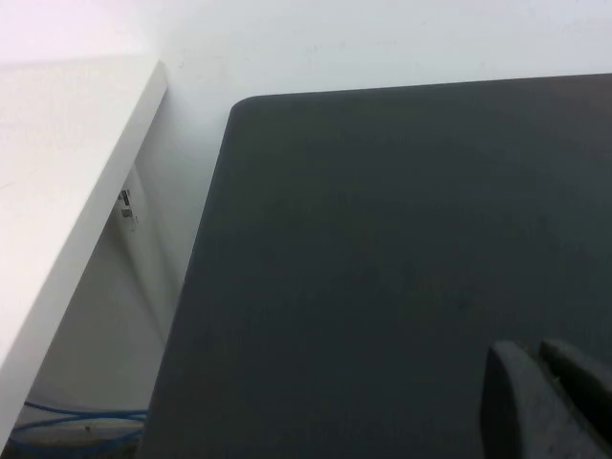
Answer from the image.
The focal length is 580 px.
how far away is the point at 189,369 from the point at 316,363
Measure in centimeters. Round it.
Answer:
Around 8 cm
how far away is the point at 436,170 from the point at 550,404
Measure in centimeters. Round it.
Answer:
Around 40 cm
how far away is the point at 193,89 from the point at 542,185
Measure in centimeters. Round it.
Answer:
Around 35 cm
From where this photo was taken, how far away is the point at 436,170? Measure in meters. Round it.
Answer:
Around 0.48 m
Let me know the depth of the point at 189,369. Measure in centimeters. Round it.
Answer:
Around 36 cm
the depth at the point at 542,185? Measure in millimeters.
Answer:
Around 450 mm
